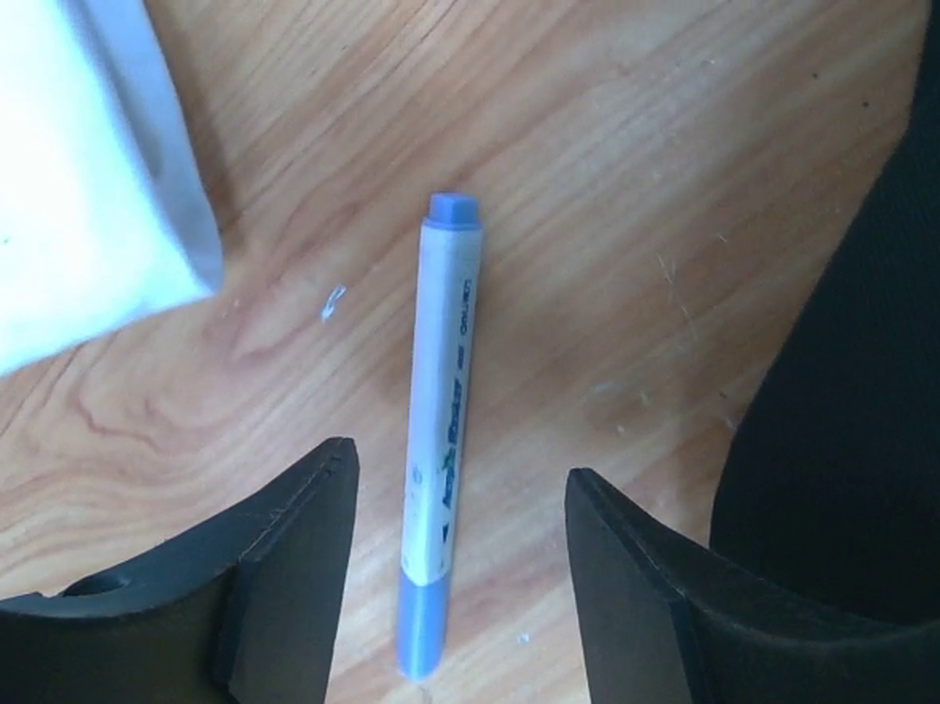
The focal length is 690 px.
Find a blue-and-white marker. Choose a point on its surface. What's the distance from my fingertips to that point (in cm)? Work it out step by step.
Where the fingertips would meet: pixel (455, 475), depth ≈ 14.9 cm
Blue-and-white marker: pixel (440, 414), depth ≈ 15.7 cm
Forward = object depth - fingertip depth = 15.7 - 14.9 = 0.8 cm
Right of the fingertips ≈ -0.3 cm
Down from the fingertips ≈ -1.3 cm
Straight-line distance = √(forward² + right² + down²) = √(0.8² + (-0.3)² + (-1.3)²) = 1.6 cm
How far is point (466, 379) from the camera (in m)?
0.161
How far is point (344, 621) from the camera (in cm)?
18.9
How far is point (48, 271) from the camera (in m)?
0.134
